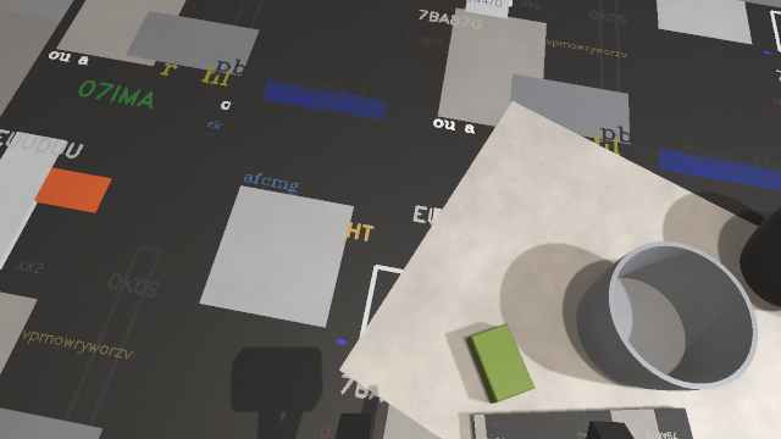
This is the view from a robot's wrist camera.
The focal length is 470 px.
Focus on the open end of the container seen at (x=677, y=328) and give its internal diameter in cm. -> Roughly 9.7 centimetres.
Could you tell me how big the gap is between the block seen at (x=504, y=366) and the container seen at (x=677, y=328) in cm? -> Roughly 5.5 centimetres.
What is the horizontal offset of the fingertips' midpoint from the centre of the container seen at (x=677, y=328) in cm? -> Roughly 21.1 centimetres.
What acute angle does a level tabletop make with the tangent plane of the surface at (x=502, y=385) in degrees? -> Roughly 0 degrees.
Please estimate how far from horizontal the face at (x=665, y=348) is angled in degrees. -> Roughly 0 degrees.
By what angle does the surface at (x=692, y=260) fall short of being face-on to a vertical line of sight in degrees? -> Roughly 89 degrees.
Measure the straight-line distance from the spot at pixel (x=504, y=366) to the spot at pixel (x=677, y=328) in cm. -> Roughly 15.9 centimetres.
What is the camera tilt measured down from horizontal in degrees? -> Roughly 66 degrees.
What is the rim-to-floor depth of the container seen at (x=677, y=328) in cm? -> Roughly 6.6 centimetres.
